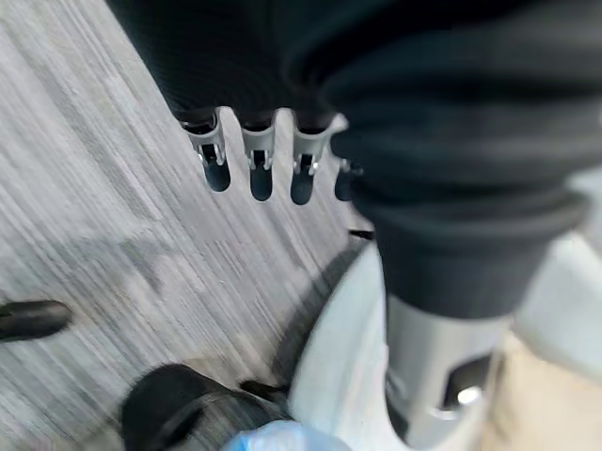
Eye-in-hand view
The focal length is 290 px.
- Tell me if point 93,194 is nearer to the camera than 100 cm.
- yes
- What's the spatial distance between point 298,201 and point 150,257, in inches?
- ~19.5 in
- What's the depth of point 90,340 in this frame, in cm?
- ~51.2 cm
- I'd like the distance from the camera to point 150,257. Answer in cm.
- ~57.6 cm
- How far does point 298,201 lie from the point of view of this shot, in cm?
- ~18.7 cm
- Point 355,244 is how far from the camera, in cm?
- ~94.9 cm
